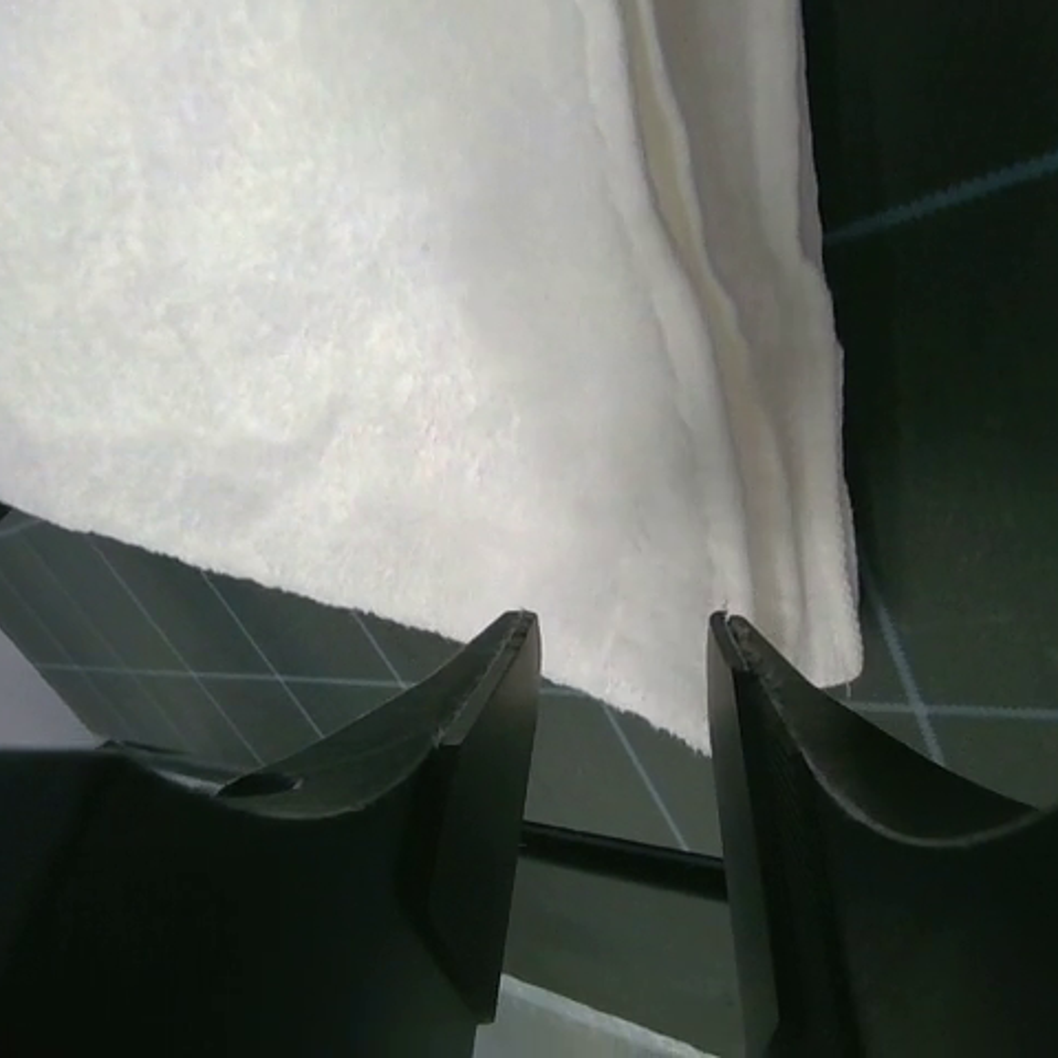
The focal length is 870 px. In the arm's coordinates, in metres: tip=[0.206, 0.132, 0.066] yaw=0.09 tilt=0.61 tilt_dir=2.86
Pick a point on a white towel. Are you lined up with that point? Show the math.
White towel: pixel (408, 309)
Going straight down, the gripper lands at: (712, 533)
Offset right in the image ~ -0.076 m
Offset up in the image ~ 0.029 m
Image right, in the arm's axes = (cos(yaw), sin(yaw)) = (cos(0.09), sin(0.09)) = (0.996, 0.090)
Image up, in the arm's axes = (-sin(yaw), cos(yaw)) = (-0.090, 0.996)
Move = offset right * image right + offset up * image up = -0.076 * (0.996, 0.090) + 0.029 * (-0.090, 0.996) = (-0.078, 0.022) m
Target = tip + move = (0.206, 0.132) + (-0.078, 0.022) = (0.128, 0.154) m
Distance to move = sqrt((-0.078)**2 + 0.022**2) = 0.081 m
Lined up (within 0.02 m)? 0.081 >= 0.02, so no
